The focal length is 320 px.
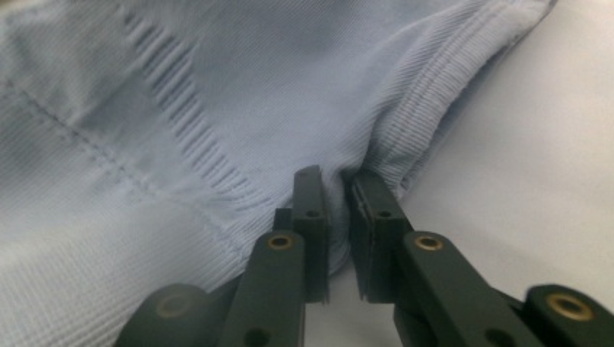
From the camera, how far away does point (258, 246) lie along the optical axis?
0.067 meters

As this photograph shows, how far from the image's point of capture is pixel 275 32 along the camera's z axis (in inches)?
5.86

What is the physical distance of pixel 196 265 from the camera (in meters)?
0.096

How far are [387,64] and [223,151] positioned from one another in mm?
79

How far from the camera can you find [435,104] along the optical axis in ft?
0.321

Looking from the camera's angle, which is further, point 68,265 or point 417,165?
point 417,165

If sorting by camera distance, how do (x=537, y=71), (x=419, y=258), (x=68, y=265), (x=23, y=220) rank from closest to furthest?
1. (x=419, y=258)
2. (x=68, y=265)
3. (x=23, y=220)
4. (x=537, y=71)

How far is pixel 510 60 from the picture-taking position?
6.25 inches

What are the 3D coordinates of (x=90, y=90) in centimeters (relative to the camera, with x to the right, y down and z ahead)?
(-8.9, -3.4, 12.8)

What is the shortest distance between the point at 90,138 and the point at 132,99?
2.5 cm

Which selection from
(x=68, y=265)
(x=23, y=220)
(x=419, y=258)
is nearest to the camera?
(x=419, y=258)

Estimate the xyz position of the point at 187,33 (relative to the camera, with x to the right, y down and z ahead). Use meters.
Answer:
(-0.051, -0.060, 0.134)

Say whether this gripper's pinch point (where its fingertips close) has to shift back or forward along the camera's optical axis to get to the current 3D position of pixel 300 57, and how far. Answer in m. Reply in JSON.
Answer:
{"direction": "forward", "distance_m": 0.043}

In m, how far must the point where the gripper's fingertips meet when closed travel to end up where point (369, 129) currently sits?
0.027

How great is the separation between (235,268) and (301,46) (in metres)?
0.110

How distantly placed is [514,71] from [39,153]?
0.715 feet

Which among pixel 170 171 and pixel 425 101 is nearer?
pixel 425 101

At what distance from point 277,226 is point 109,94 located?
0.101 m

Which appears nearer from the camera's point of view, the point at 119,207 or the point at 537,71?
the point at 119,207

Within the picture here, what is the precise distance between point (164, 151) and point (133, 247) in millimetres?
58

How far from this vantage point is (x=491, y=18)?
103 millimetres

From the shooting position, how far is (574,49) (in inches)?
6.30

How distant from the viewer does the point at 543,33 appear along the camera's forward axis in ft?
0.552

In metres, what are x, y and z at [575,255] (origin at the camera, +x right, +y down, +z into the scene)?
(0.091, 0.028, 0.106)

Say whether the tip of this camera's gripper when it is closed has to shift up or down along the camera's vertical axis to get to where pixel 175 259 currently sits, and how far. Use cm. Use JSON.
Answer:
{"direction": "down", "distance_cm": 2.0}

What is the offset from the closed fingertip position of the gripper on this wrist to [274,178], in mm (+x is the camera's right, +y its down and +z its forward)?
(-22, -4, 16)

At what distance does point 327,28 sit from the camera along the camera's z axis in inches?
6.08
